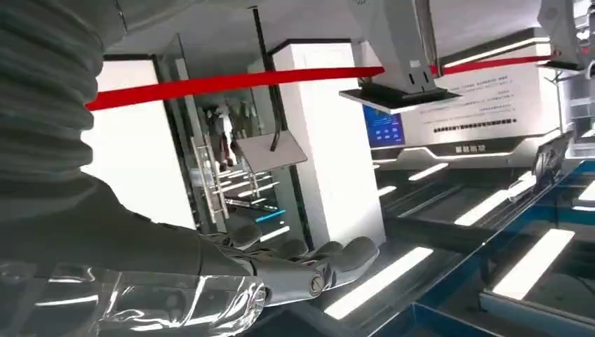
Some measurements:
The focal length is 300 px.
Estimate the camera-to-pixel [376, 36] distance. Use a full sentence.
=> Measured from the camera, pixel [376, 36] is 133.1 cm away.
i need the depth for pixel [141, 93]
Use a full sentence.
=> Pixel [141, 93] is at a depth of 89.0 cm.
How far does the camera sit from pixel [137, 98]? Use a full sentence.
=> The camera sees pixel [137, 98] at a depth of 88.4 cm.
